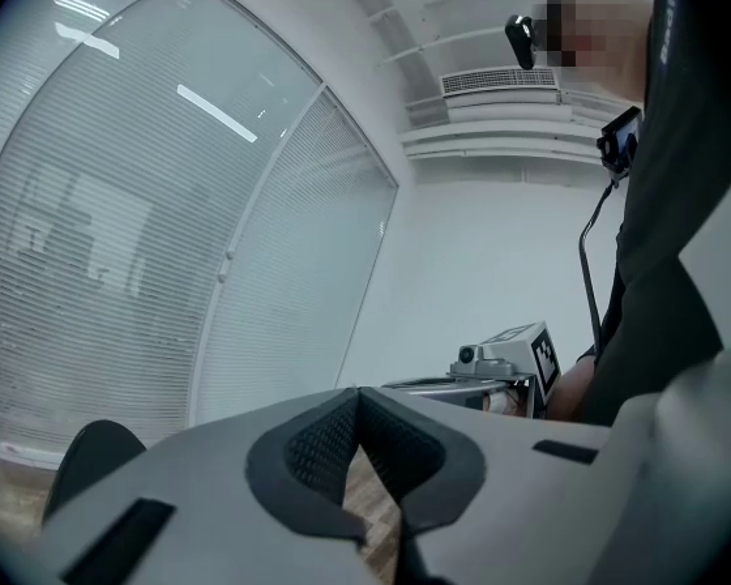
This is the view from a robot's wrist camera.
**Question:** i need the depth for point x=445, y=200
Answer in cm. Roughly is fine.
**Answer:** about 190 cm

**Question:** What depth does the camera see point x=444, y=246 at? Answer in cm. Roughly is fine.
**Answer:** about 180 cm

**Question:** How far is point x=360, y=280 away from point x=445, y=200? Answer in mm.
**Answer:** about 1255 mm

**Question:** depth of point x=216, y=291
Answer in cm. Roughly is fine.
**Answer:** about 81 cm

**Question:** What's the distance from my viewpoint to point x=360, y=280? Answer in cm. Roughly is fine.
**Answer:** about 172 cm

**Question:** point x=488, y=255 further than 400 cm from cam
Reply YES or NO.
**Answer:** NO

